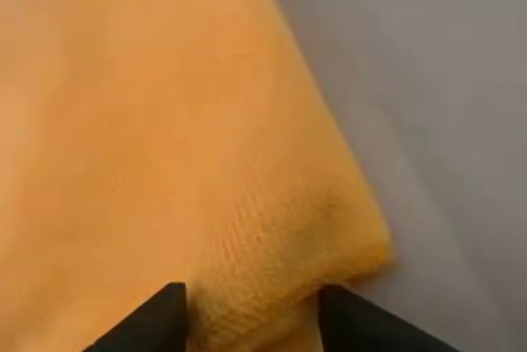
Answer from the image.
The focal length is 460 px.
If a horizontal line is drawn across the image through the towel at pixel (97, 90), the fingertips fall below it.
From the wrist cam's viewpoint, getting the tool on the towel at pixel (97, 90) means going up.
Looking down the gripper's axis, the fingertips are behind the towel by 5.9 centimeters.
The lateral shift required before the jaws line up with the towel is 5.1 centimeters to the left.
